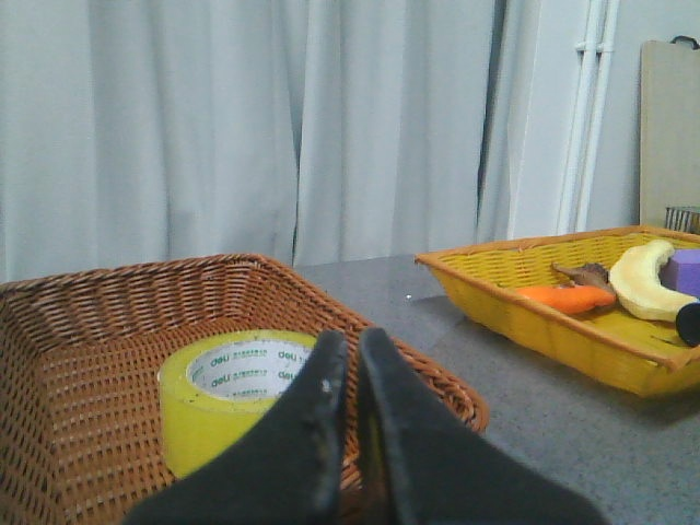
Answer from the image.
> Range to the surface at x=21, y=264? Report lengths in metres.
0.589 m
> depth from camera for the surface at x=331, y=455
Report lengths in metres.
0.065 m
> From the viewpoint of this shot, is the surface at x=597, y=183 under 0.6 m away? Return a boolean.
false
